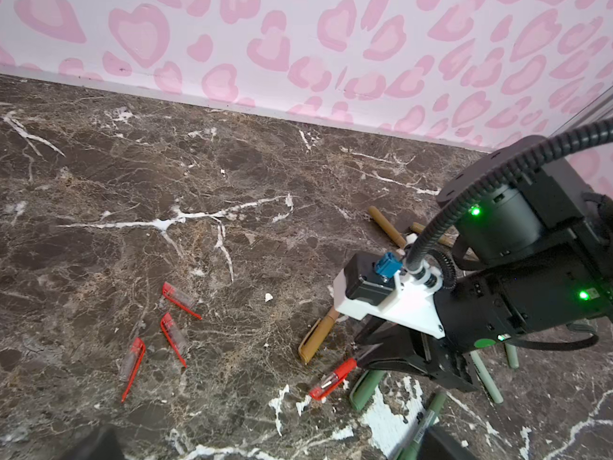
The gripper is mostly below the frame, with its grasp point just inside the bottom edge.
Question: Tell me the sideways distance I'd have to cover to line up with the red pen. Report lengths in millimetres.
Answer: right 73 mm

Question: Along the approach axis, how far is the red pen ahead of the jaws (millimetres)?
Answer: approximately 183 mm

